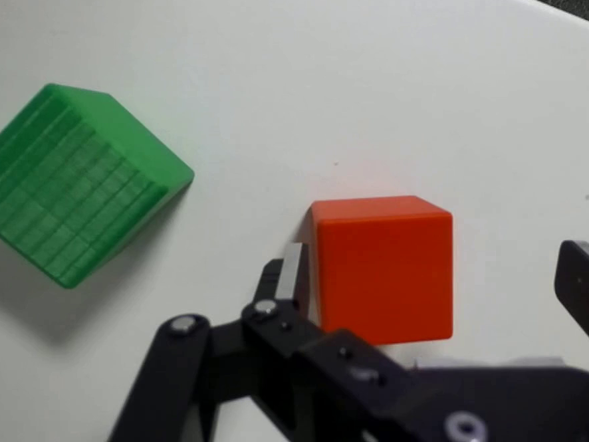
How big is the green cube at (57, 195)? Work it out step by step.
Actual size ~ 6.3 cm
Endpoints: (10, 245), (134, 116)
Apparent size = sqrt((134 - 10)**2 + (245 - 116)**2) = 179 px
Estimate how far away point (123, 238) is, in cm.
15.3
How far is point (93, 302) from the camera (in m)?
0.20
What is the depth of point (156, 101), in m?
0.19
